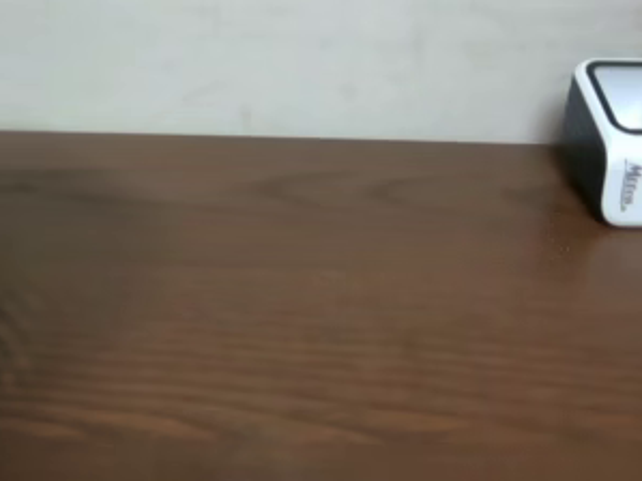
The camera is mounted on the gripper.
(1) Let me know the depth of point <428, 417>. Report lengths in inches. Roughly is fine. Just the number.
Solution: 13
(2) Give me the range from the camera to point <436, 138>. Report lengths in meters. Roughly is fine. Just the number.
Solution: 0.61
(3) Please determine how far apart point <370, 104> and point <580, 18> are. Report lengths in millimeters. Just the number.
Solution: 182
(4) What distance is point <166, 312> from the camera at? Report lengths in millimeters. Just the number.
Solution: 400
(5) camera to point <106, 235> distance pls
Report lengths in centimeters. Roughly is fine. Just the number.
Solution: 47
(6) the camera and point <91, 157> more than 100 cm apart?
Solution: nope
